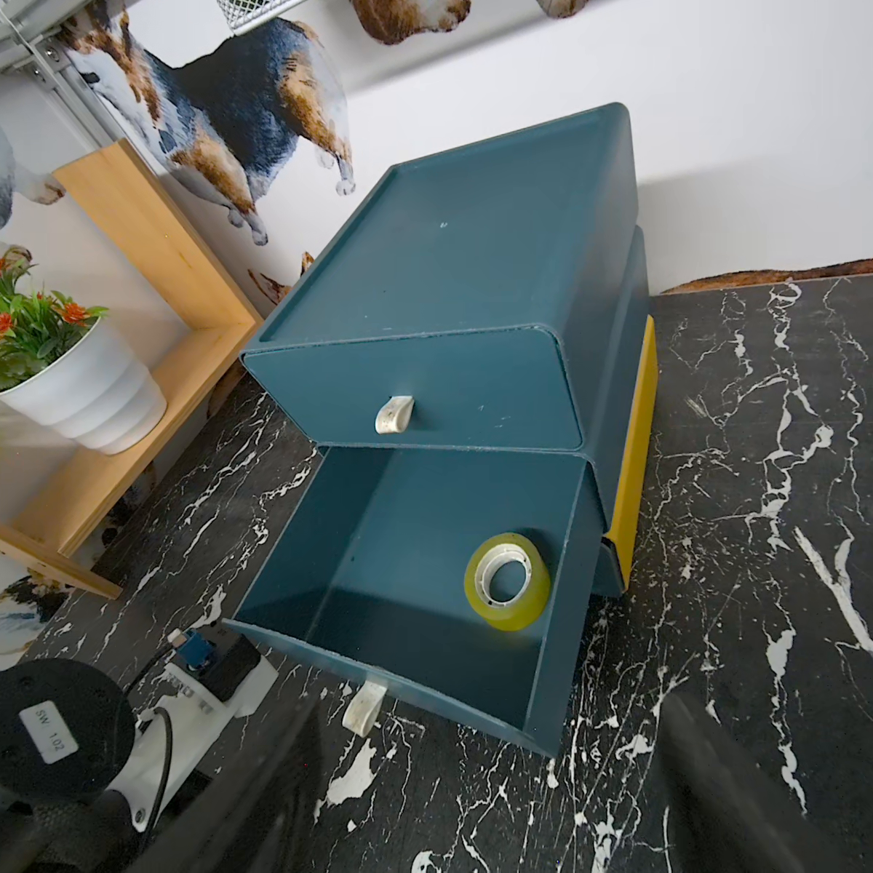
<question>Is the drawer at (355, 598) to the gripper's left or to its right?</question>
<answer>Left</answer>
<question>Is the drawer at (355, 598) beyond where the jaws end up after a 0.1 m advance along their pointing direction?</question>
<answer>Yes</answer>
<question>How far in front of the tool tip does the yellow-green tape roll at (505, 550) sit along the approach axis, ignoring sideways offset? Round it.</question>
<answer>0.17 m</answer>
